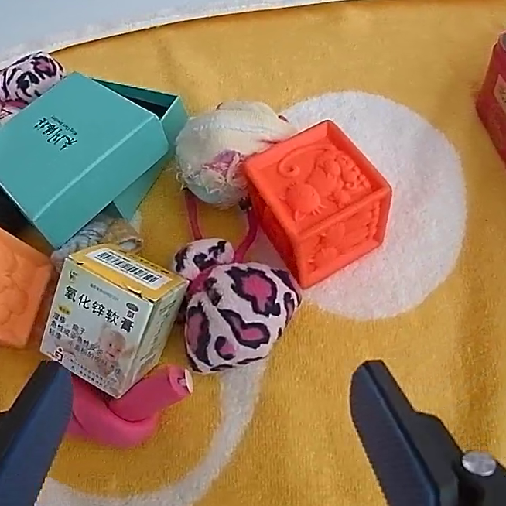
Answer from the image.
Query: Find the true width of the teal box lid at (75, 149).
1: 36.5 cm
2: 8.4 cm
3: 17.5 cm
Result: 2
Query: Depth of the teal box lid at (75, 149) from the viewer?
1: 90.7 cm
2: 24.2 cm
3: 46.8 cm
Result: 2
